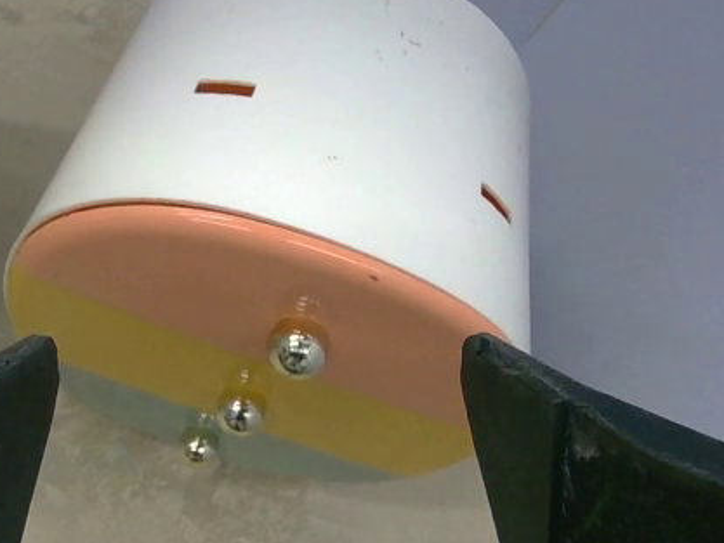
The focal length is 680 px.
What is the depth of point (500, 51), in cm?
31.5
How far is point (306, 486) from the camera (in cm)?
44.0
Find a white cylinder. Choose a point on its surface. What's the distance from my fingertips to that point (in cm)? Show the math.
Where the fingertips would meet: pixel (258, 348), depth ≈ 15.0 cm
White cylinder: pixel (339, 111), depth ≈ 24.4 cm
Forward = object depth − fingertip depth = 24.4 − 15.0 = 9.4 cm
Right of the fingertips ≈ 2.8 cm
Down from the fingertips ≈ -7.5 cm
Straight-line distance = √(forward² + right² + down²) = √(9.4² + 2.8² + (-7.5)²) = 12.3 cm
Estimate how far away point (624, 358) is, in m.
0.465
